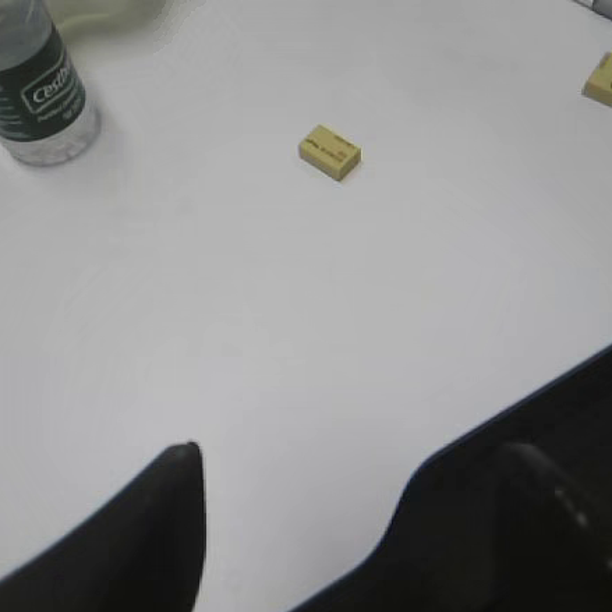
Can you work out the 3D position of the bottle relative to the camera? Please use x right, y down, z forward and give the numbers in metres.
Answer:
(-0.162, -0.128, 0.339)
